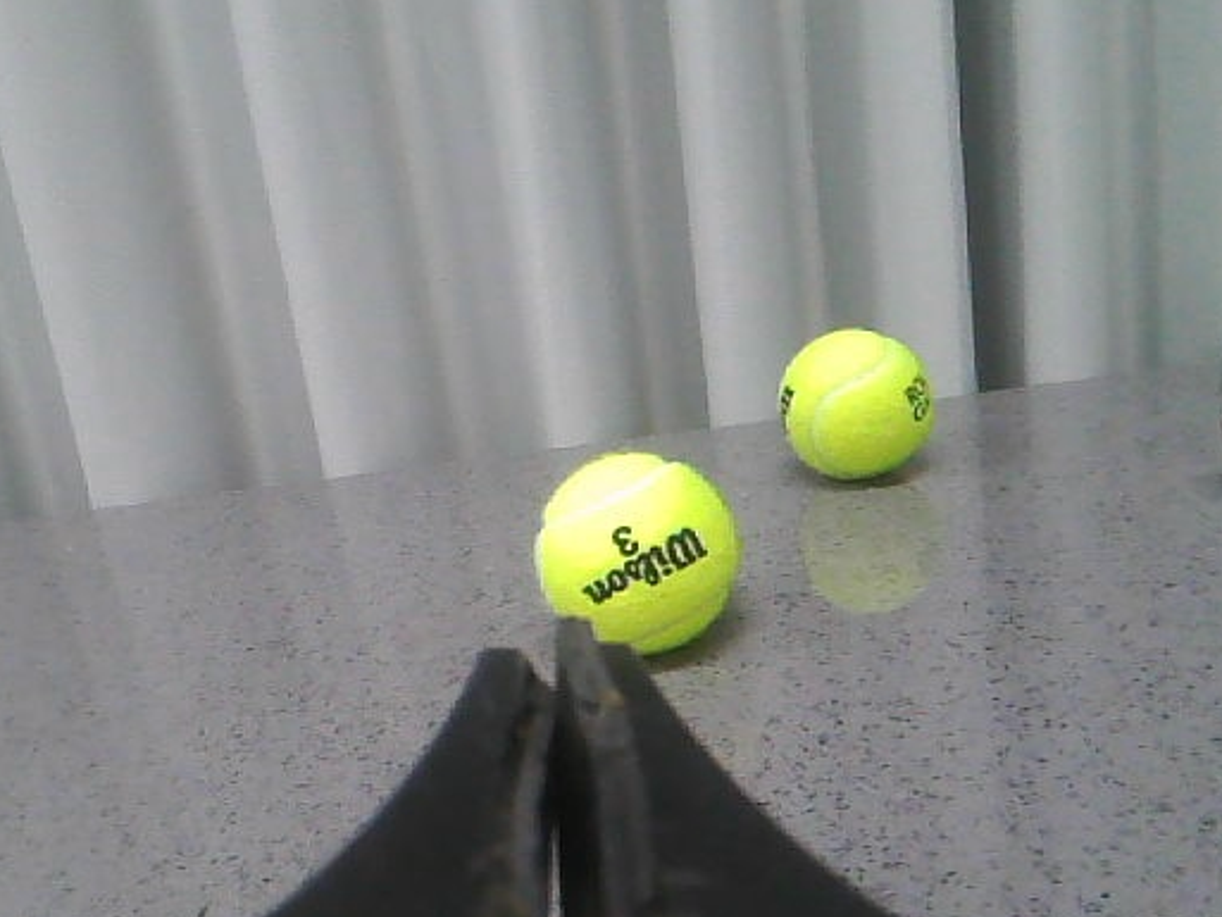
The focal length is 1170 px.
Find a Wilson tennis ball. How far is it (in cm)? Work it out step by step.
Position in the image: (634, 556)
Edges: (542, 522), (732, 578)
Span in the image = √((732 - 542)² + (578 - 522)²) = 198 px
Actual span ≈ 6.4 cm
Distance = focal length · actual span / span in the image = 1170 · 6.4 / 198 = 37.8 cm
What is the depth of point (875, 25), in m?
0.612
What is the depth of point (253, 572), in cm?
54.5
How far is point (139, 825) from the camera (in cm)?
34.2
